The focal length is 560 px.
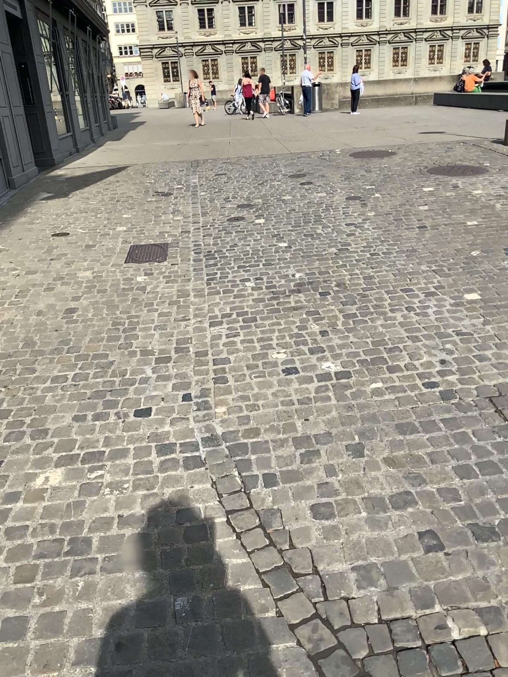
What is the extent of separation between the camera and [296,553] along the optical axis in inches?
77.0

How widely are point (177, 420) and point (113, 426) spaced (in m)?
0.30

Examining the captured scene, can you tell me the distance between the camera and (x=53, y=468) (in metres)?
2.42

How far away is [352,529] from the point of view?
6.68ft

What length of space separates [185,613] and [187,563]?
0.20m

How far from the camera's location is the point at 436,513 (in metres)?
2.07

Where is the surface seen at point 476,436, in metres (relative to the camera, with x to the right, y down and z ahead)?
(0.97, 0.46, 2.44)

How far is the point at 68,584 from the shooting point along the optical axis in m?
1.85

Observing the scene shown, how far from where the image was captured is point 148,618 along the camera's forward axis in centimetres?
173

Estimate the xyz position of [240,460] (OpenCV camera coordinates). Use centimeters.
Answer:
(-5, 56, 244)

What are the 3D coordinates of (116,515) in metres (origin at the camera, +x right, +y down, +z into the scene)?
(-0.52, 0.71, 2.15)

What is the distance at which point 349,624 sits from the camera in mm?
1694

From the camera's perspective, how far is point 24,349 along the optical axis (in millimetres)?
3457

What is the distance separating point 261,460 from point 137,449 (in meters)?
0.57

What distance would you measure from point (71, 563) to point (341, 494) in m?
1.02

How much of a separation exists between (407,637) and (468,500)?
25.1 inches

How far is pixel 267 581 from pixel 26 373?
197cm

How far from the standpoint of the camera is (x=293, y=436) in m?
2.56
